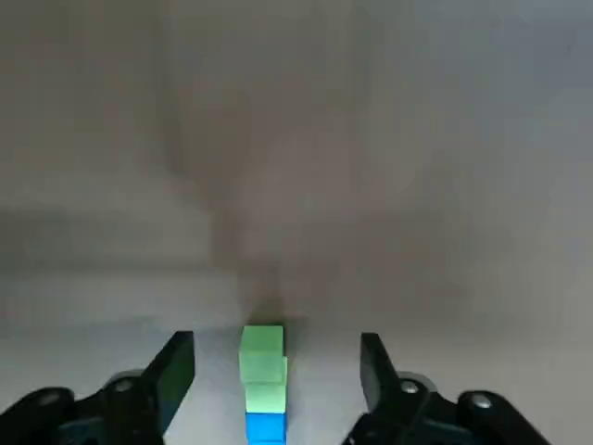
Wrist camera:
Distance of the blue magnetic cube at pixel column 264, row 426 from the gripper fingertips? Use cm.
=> 5.8
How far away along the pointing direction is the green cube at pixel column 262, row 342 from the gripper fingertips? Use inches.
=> 0.4
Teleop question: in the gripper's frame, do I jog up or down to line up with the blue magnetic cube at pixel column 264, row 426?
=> down
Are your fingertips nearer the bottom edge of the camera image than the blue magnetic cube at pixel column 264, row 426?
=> no
